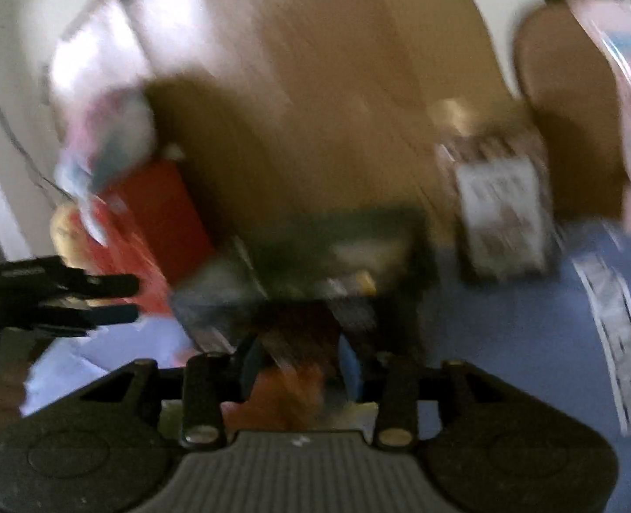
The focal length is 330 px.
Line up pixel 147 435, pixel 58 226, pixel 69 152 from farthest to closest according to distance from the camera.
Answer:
pixel 58 226, pixel 69 152, pixel 147 435

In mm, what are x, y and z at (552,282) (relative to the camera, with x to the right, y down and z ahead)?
(189, 19, 209)

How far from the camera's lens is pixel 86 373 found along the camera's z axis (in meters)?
0.340

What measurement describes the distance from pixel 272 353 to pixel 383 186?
227 mm

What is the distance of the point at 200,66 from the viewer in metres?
0.346

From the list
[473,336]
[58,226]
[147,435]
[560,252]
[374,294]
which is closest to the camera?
[147,435]

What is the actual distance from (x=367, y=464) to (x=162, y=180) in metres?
0.418

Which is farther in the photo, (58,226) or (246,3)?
(58,226)

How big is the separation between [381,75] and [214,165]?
25.1cm

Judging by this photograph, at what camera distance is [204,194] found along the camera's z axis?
0.453m

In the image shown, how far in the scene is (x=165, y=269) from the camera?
383 millimetres

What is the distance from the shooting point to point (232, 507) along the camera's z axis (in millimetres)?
37

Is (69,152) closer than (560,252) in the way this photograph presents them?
No

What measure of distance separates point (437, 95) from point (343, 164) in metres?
0.132

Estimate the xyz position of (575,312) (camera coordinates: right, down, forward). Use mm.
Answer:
(183, 37, 173)

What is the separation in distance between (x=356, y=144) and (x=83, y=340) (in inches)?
20.26

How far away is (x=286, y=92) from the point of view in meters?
0.334

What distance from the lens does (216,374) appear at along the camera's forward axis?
0.083m

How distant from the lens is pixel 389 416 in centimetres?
6.3

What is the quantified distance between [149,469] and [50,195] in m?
0.836

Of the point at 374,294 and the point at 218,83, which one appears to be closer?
the point at 374,294

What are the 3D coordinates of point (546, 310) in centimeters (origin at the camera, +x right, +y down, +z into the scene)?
(16.8, 3.7, 19.1)

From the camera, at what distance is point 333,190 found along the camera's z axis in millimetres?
383
